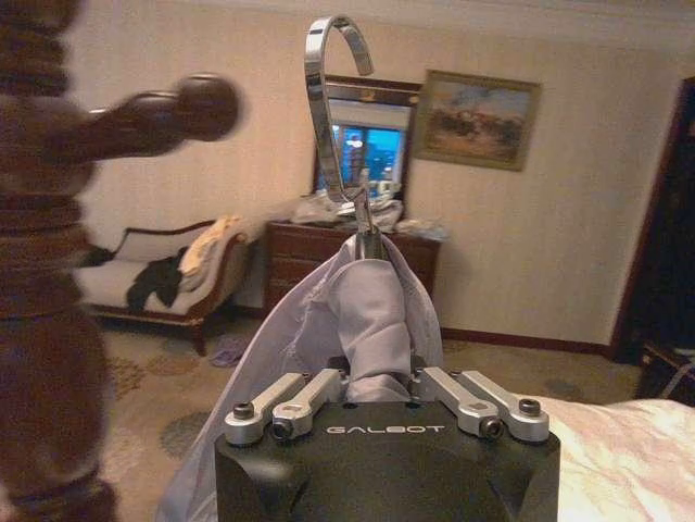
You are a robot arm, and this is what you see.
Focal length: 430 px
Judging from the image, how far is the spot at column 268, row 265 from the spot at column 282, row 78 in meters? Round it. -> 1.4
How much farther from the viewer is the spot at column 464, row 163 than the spot at column 179, row 314 in meters? Round it. -> 0.5
Where along the depth axis is the spot at column 406, row 247, counting from the camera in meters? Round it. -> 2.9
how far is the spot at column 626, row 159 from the spot at column 464, row 163 in real life
(Unit: meters) Round it. -> 1.2
